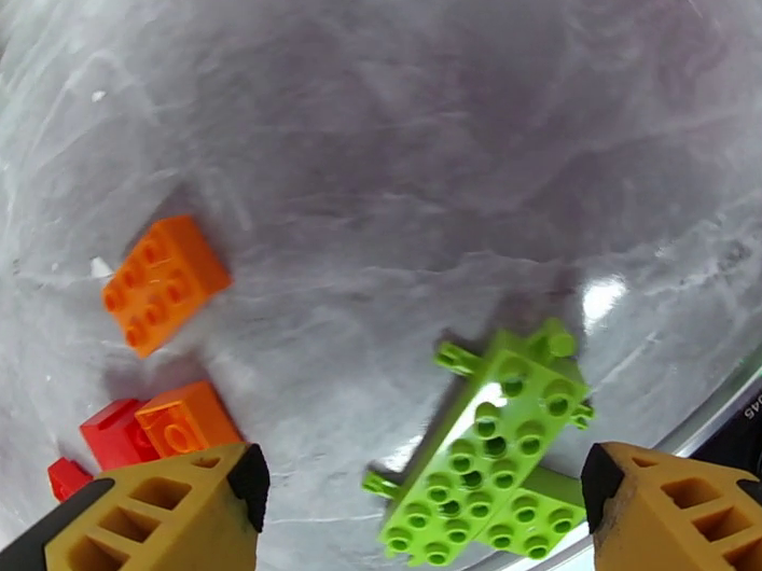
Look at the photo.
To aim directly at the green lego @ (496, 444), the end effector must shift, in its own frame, down.
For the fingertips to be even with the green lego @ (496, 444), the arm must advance 3 cm.
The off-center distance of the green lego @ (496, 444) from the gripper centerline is 2 cm right.
